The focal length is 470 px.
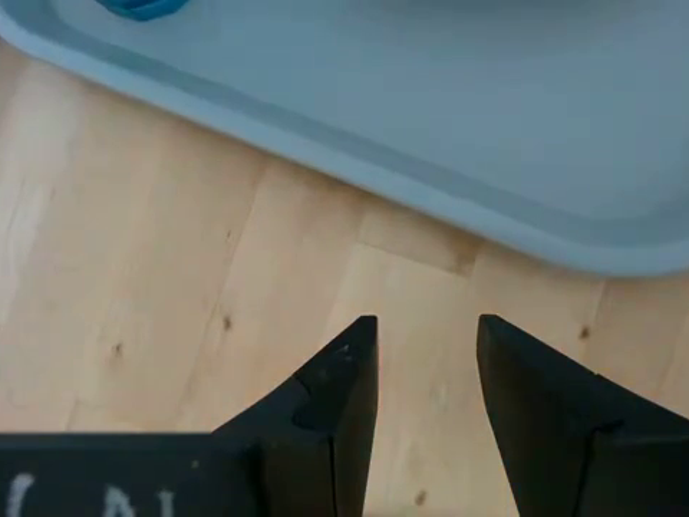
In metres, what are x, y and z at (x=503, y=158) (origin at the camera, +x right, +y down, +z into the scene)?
(0.061, -0.038, 0.174)

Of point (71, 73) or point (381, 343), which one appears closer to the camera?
point (381, 343)

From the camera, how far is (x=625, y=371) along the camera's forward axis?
155 mm

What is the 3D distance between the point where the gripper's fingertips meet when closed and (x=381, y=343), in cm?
7.1

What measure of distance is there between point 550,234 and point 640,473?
11.5cm

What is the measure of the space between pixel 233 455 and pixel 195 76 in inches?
8.11

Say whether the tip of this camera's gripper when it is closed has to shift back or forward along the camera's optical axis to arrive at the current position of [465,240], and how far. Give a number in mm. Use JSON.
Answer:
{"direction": "forward", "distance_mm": 66}

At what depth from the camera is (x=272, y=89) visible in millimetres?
201

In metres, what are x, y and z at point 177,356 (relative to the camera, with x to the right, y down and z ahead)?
(-0.068, 0.041, 0.198)

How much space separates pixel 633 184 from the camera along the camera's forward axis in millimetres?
161

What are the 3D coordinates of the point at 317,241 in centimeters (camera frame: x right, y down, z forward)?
(-1.0, -0.7, 18.8)

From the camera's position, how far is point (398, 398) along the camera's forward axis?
6.82 inches

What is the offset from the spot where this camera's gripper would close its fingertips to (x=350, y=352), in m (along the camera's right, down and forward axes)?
(-0.019, -0.003, -0.024)

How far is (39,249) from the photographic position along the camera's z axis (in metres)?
0.221

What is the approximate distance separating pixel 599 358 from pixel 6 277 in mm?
254

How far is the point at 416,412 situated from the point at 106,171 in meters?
0.170

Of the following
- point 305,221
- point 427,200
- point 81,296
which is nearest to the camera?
point 427,200

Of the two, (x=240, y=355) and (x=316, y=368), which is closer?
(x=316, y=368)

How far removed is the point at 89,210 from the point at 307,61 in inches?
4.61

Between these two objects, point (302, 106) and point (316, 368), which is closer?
point (316, 368)

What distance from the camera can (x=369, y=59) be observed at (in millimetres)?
192

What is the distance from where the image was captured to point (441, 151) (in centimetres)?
18.0

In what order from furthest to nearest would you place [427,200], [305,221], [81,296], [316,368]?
[81,296]
[305,221]
[427,200]
[316,368]

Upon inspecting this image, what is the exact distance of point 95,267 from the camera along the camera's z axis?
0.213 meters

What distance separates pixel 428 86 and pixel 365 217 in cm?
5.8

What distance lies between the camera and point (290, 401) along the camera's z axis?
0.221 feet

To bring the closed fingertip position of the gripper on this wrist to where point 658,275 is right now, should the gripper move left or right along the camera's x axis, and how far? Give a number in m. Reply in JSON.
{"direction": "right", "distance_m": 0.081}
